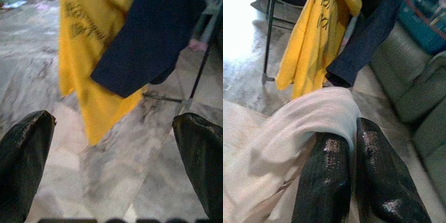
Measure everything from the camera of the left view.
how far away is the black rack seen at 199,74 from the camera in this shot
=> It's 0.941 metres away.
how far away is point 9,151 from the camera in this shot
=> It's 0.062 metres away.
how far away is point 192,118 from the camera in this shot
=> It's 0.088 metres away.
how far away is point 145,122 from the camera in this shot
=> It's 0.936 metres away.
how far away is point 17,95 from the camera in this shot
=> It's 0.983 metres away.
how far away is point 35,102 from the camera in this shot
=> It's 0.968 metres away.
